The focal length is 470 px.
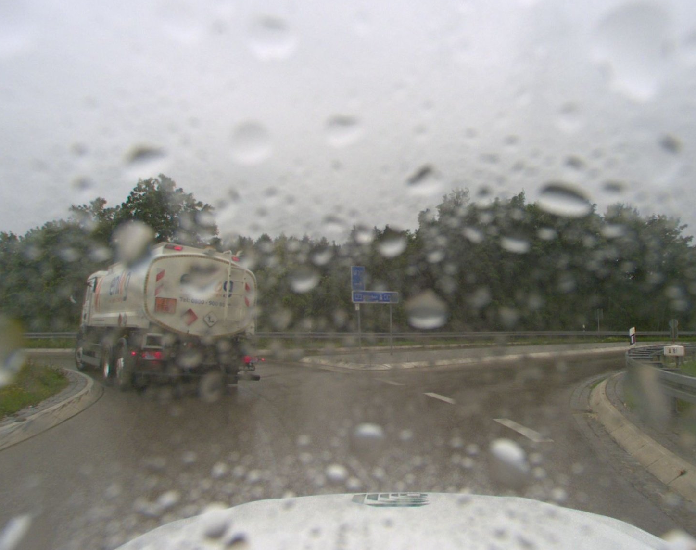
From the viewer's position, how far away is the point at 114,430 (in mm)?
8598

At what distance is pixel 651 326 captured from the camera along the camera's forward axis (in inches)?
1811

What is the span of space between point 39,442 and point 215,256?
4.86 m

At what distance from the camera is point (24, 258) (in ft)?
161

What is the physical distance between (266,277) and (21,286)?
190 feet

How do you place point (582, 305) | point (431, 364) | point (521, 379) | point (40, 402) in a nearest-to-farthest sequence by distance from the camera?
point (40, 402) → point (521, 379) → point (431, 364) → point (582, 305)

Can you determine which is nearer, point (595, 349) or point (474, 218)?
point (595, 349)

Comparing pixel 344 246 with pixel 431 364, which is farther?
pixel 344 246

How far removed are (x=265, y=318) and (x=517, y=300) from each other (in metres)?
33.0

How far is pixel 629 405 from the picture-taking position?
7260 millimetres

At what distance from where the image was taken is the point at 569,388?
10398 millimetres

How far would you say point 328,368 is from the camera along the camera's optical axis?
57.5 ft

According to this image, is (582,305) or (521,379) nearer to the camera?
(521,379)

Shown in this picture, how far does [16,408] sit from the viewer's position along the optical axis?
23.5ft

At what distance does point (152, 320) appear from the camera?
9.28 m

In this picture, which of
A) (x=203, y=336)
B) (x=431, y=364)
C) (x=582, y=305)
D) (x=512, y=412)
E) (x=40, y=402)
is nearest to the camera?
(x=512, y=412)

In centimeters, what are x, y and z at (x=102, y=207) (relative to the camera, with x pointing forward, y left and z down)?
(905, 443, -119)

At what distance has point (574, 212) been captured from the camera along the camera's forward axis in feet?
131

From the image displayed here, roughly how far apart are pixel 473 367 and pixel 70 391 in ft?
38.8

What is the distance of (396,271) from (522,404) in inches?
414

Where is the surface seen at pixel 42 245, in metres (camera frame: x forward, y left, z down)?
(50.39, 30.65, -2.77)

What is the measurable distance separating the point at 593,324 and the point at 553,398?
119ft

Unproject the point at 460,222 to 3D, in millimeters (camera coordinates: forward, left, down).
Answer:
(38632, -9474, -4268)
